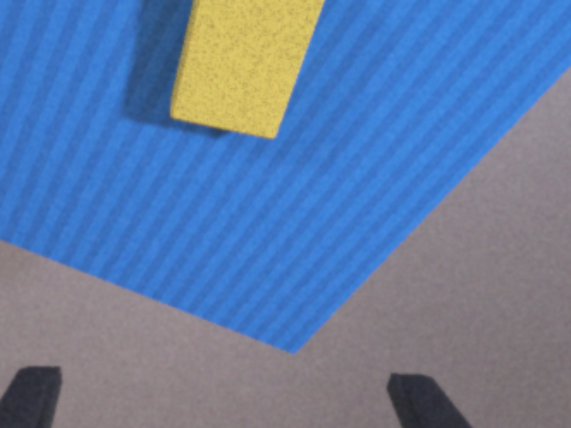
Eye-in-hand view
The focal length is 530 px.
(1) Can you tell how much farther the camera is from the surface at (491, 272) than from the sponge at (246, 33)?
Solution: The surface at (491, 272) sits 107.4 centimetres further back.
(2) Less than 20 centimetres between the lens and the surface at (121, 18)? (Y/N)
Solution: N
(3) Need depth of the surface at (78, 121) from the camera.
Solution: Roughly 37.3 centimetres from the viewpoint.
(4) Quick check: how far is the sponge at (246, 33) from the surface at (78, 121)?
Solution: About 14.5 centimetres.
